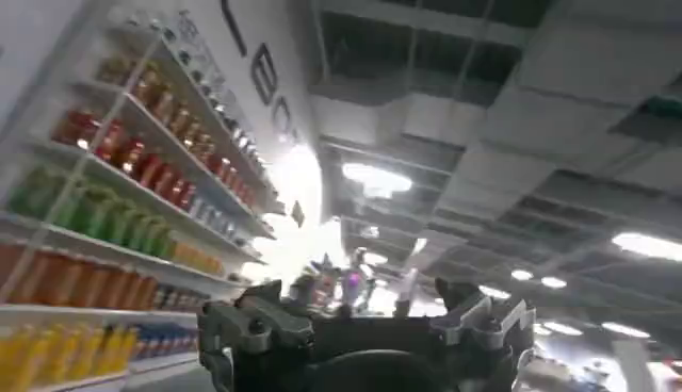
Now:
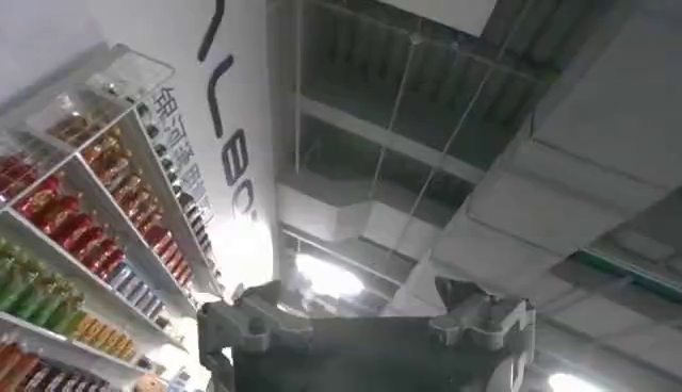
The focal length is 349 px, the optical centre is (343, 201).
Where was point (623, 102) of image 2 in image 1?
out of view
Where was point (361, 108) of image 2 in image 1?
out of view
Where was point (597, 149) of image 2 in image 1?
out of view
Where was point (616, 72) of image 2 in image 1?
out of view
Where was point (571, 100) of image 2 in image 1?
out of view
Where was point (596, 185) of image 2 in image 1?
out of view
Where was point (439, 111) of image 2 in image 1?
out of view
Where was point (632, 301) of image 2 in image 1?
out of view
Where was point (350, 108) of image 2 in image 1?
out of view
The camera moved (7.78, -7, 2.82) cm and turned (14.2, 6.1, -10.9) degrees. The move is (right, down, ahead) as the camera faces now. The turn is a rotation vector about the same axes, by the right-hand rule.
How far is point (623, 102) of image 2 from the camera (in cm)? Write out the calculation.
Same point in image 1: out of view, so can't triangulate
Estimated depth ≈ 139.9 cm
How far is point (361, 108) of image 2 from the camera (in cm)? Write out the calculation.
Same point in image 1: out of view, so can't triangulate
Estimated depth ≈ 263.0 cm
